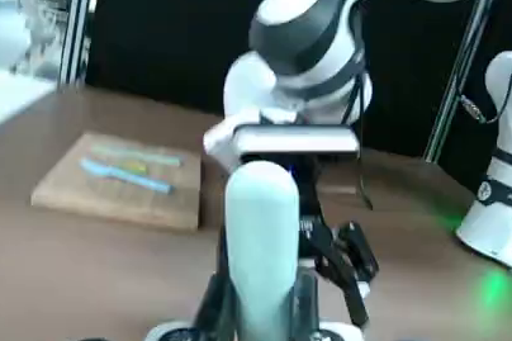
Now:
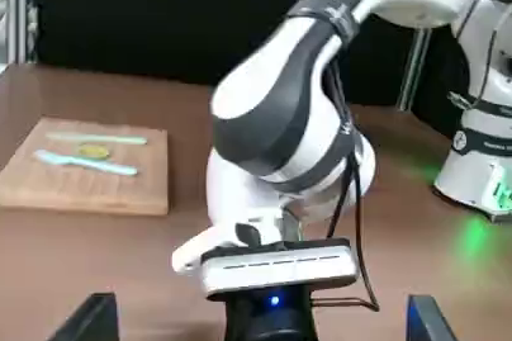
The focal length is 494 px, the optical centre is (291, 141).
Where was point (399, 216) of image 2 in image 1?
[419, 258]
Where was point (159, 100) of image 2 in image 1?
[195, 128]
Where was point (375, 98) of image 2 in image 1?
[402, 148]
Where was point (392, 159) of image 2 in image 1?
[415, 202]
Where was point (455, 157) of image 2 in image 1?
[479, 208]
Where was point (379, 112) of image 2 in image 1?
[405, 159]
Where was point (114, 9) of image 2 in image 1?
[163, 40]
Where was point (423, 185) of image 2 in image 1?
[445, 233]
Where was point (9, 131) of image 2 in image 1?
[56, 141]
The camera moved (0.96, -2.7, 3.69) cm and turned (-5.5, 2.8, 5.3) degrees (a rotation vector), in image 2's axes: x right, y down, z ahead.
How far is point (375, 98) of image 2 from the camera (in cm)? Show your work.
Match in image 1: (402, 148)
Lens distortion: small
Corrected for the turn = (402, 148) rotated by (5.5, -2.8, -5.3) degrees = (375, 92)
Shift in y = 92 - 98 = -6 px, too small to triangulate
Depth by eye ≈ 156.0 cm
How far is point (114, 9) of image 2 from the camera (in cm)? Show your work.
Match in image 1: (163, 40)
Lens distortion: small
Corrected for the turn = (163, 40) rotated by (5.5, -2.8, -5.3) degrees = (122, 2)
Shift in x = 122 - 114 = 8 px, too small to triangulate
Depth by eye ≈ 129.2 cm
